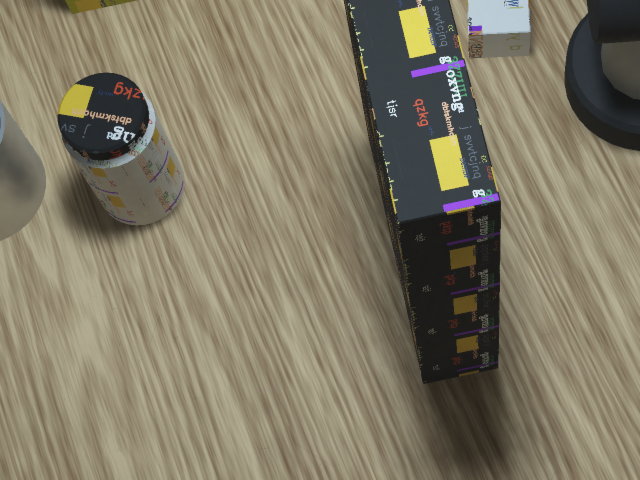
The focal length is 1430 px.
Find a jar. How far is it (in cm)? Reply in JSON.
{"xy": [121, 148], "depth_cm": 93.9}
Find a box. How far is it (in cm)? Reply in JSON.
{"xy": [432, 180], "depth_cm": 72.2}
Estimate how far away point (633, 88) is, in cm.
99.5
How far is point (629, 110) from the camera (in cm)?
100.4
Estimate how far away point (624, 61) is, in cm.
97.1
